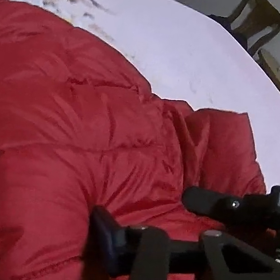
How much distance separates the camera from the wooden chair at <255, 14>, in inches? Roughly 89.6 inches from the viewpoint.
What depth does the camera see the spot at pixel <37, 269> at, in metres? I'd say 0.103 metres.
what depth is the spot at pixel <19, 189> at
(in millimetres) Around 115 millimetres.
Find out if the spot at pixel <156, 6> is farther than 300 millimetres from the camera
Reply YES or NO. YES
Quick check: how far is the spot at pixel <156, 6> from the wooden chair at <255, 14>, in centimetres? Looks like 183.8 centimetres.
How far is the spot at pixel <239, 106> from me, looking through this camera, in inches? About 25.6 inches.
